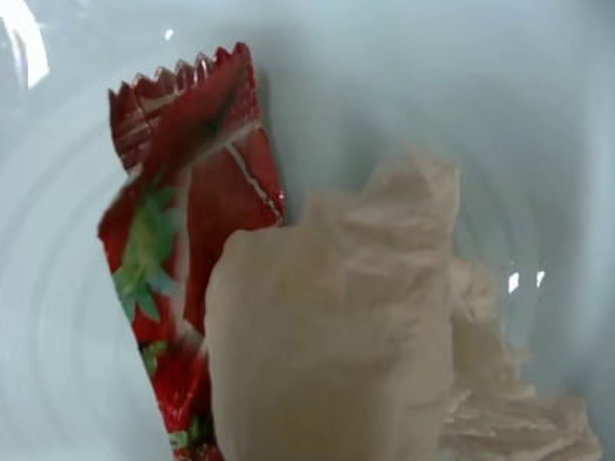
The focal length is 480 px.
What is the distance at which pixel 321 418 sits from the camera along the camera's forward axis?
0.070 m

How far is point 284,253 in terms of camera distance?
0.079m

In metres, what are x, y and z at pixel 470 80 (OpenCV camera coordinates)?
(0.026, -0.024, 0.075)

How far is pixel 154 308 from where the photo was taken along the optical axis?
6.8 centimetres

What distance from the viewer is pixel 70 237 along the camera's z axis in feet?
0.254

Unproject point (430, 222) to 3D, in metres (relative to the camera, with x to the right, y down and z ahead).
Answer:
(0.021, -0.001, 0.083)

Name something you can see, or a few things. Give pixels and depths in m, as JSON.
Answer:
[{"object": "red-and-white wrapper", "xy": [187, 179], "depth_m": 0.070}, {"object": "white tissue", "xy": [342, 340], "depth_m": 0.074}]

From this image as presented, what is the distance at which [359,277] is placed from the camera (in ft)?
0.261

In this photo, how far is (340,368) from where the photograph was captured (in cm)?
7.2

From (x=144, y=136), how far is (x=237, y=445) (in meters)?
0.046

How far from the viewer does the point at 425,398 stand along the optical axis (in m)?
0.077

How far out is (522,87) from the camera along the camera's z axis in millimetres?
75

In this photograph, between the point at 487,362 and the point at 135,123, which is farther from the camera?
the point at 487,362

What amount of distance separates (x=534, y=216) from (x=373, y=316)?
0.037 m

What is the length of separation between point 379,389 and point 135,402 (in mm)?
46

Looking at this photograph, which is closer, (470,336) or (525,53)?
(525,53)

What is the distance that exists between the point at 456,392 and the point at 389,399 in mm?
29
